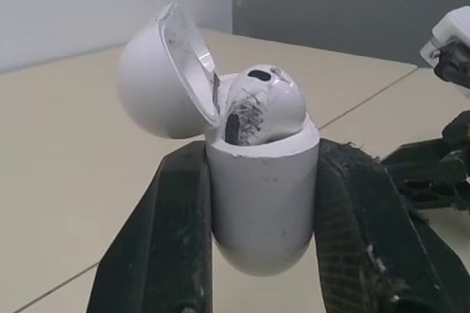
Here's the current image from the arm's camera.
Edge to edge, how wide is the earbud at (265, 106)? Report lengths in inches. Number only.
0.5
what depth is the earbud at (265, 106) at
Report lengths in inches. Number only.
3.1
